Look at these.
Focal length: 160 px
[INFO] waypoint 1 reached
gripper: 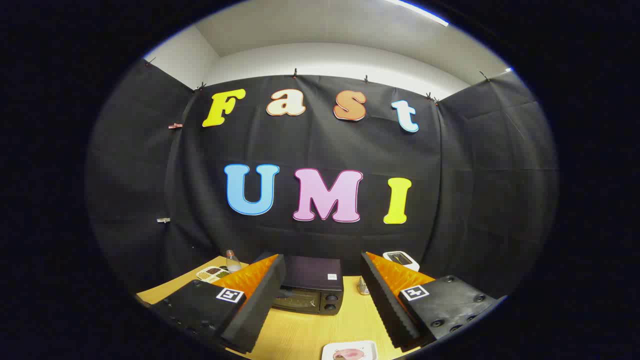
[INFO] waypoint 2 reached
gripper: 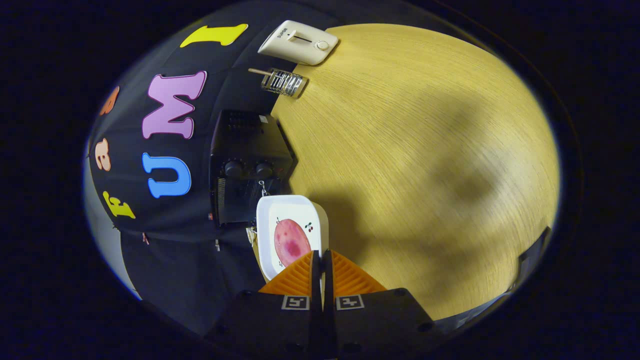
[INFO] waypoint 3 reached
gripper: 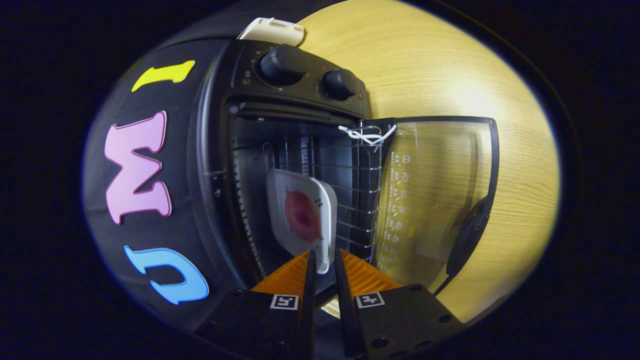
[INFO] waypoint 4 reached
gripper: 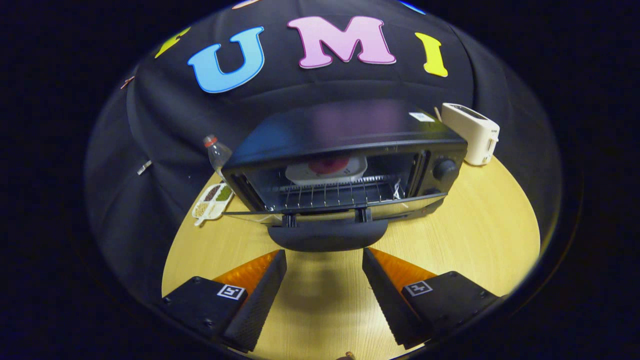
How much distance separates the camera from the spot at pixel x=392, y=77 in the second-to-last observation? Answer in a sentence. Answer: It's roughly 157 mm from the lens.
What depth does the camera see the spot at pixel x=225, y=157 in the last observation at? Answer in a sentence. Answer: It's about 313 mm away.
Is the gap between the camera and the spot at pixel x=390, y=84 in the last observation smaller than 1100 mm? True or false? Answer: True.
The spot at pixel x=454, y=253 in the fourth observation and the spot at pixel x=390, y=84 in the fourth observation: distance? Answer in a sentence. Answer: The distance is about 675 mm.
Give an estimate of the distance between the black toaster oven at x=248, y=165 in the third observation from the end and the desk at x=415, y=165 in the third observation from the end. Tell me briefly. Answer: Approximately 292 mm.
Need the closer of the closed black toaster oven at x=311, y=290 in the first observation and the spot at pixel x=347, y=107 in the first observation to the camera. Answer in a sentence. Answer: The closed black toaster oven at x=311, y=290 in the first observation is in front.
